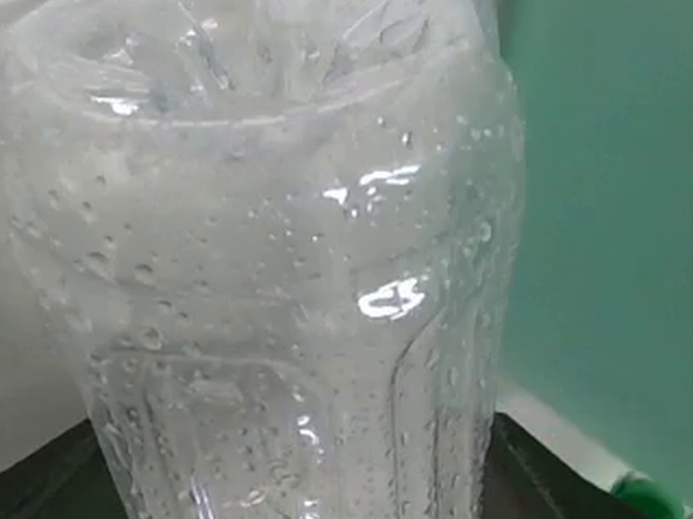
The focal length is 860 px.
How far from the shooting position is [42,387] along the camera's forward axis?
138 mm

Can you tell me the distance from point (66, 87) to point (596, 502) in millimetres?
83

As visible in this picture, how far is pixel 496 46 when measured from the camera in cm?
17.5

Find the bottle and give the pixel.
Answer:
(287, 411)

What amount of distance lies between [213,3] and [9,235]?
0.144 feet

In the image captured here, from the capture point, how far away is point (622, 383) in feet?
0.605

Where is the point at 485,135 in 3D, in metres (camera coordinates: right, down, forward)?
(0.027, -0.024, 0.171)

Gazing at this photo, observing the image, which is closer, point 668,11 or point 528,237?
point 668,11

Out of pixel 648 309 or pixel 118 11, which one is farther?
pixel 648 309

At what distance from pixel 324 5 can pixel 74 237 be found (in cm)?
5.0

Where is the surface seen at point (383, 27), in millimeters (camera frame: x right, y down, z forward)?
(6, -36, 135)

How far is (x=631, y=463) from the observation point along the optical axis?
190 mm

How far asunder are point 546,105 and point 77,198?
4.06 inches

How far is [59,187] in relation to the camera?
0.374 feet

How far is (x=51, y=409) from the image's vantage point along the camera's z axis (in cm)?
14.1

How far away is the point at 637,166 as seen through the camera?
0.539 ft

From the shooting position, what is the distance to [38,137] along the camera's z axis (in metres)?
0.113

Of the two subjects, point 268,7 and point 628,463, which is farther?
point 628,463
